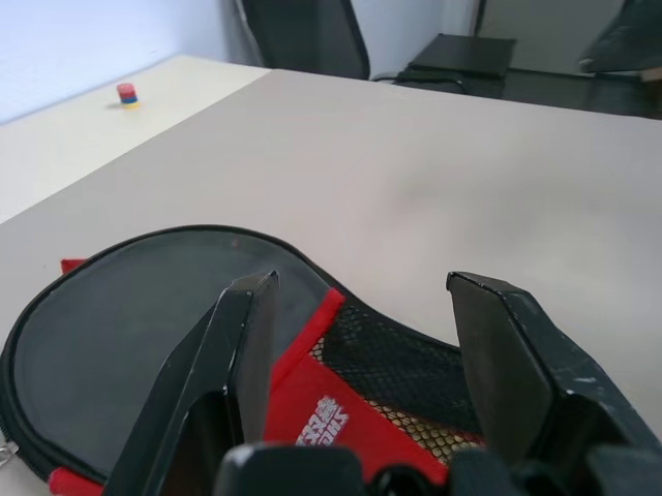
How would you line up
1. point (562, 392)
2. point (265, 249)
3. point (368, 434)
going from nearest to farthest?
point (562, 392), point (368, 434), point (265, 249)

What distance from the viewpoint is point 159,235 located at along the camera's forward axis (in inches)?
11.68

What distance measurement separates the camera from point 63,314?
0.775 ft

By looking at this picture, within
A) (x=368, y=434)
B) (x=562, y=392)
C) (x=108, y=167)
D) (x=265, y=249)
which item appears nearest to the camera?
(x=562, y=392)

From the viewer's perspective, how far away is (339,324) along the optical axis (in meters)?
0.234

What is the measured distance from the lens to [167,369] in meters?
0.064

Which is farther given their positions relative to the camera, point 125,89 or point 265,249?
point 125,89

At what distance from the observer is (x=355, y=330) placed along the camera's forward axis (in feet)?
0.758

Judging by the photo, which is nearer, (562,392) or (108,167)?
(562,392)

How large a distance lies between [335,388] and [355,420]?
0.062 ft

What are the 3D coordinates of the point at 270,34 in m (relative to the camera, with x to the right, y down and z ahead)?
(-0.130, -0.463, 0.863)

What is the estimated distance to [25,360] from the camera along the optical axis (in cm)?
21.4

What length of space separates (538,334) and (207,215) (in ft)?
1.022

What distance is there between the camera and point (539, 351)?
0.065 m

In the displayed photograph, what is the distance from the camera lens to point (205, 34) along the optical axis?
823 millimetres

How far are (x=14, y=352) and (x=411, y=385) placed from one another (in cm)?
21.2

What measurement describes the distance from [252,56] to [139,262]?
810 millimetres

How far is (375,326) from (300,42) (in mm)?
880

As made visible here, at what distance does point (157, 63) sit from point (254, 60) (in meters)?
0.268

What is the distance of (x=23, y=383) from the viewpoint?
0.205 metres

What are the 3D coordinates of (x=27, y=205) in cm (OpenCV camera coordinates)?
(-28.5, -4.3, 37.7)

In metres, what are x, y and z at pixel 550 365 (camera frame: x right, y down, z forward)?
(0.034, 0.018, 0.063)
